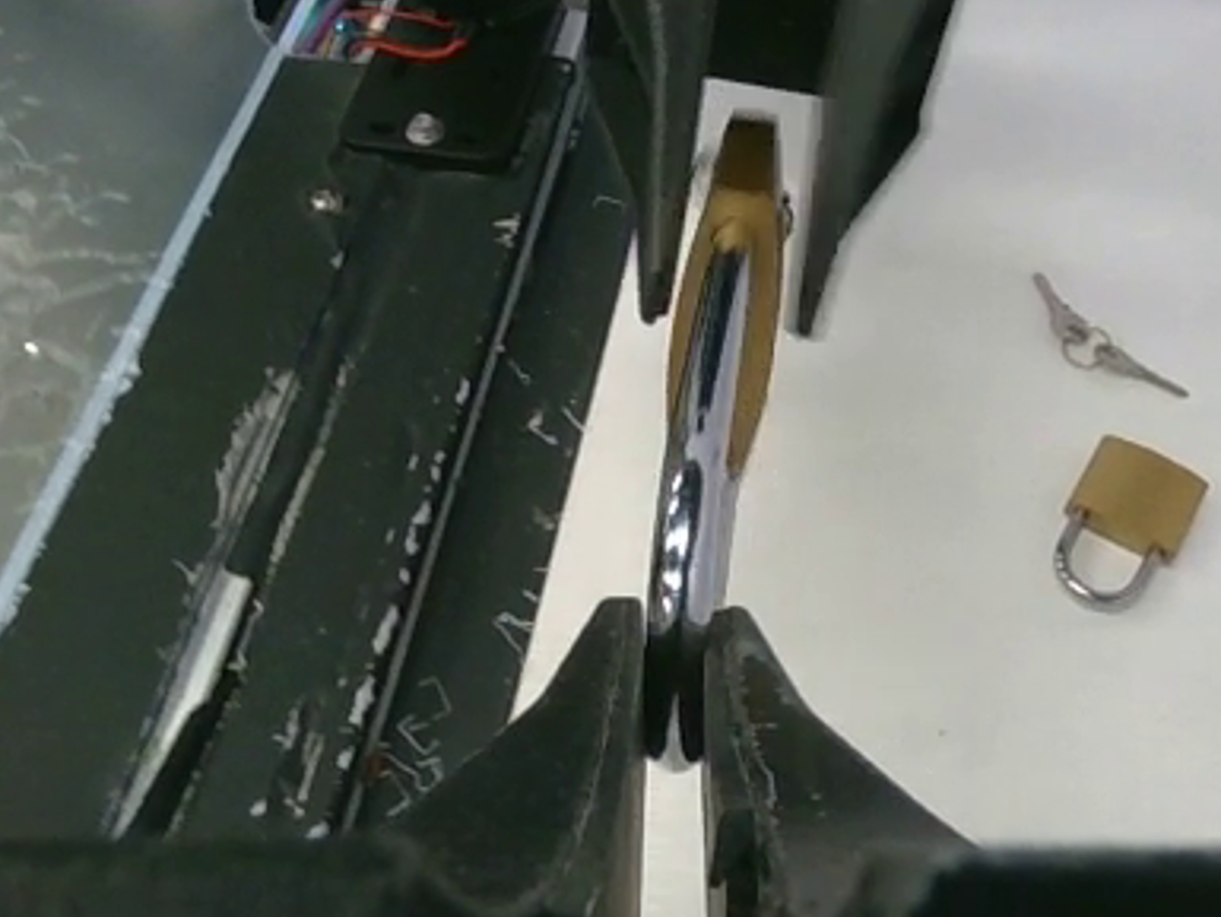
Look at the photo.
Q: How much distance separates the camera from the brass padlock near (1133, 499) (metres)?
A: It's 0.397m away.
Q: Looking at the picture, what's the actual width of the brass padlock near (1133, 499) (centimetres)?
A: I'd estimate 3.7cm.
